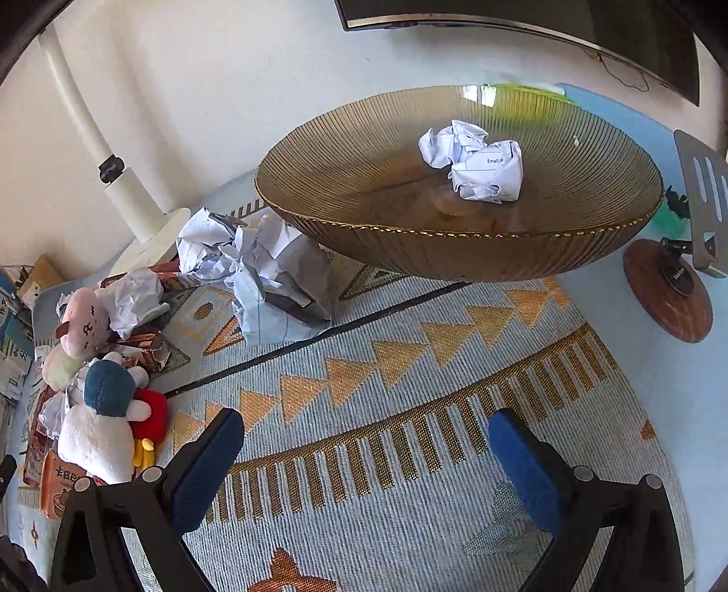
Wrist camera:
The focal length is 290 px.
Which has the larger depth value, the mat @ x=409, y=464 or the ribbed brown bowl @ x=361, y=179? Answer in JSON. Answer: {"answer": "ribbed brown bowl"}
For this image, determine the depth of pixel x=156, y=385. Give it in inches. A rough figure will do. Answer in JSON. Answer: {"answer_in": 7}
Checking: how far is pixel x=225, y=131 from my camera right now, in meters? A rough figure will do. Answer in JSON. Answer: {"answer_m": 0.32}
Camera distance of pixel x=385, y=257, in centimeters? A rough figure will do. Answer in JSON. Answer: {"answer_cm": 11}
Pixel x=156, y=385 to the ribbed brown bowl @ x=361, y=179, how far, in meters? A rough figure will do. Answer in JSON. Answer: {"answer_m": 0.24}
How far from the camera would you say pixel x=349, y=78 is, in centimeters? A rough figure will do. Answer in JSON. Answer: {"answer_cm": 32}
